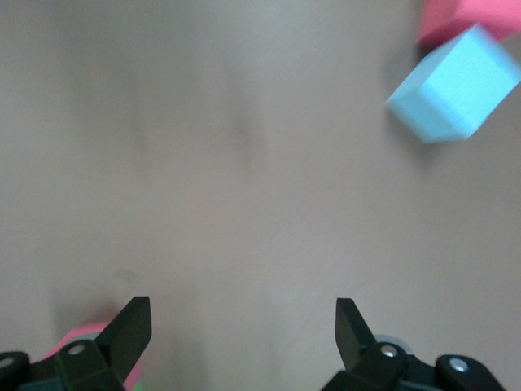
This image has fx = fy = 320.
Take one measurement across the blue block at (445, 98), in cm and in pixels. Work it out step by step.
True size: about 11.8 cm
Opposite edges: (414, 131), (498, 44)
Apparent size = sqrt((498 - 414)^2 + (131 - 44)^2) = 121 px
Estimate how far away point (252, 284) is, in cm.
31.9
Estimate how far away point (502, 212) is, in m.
0.324
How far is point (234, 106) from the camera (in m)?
0.299
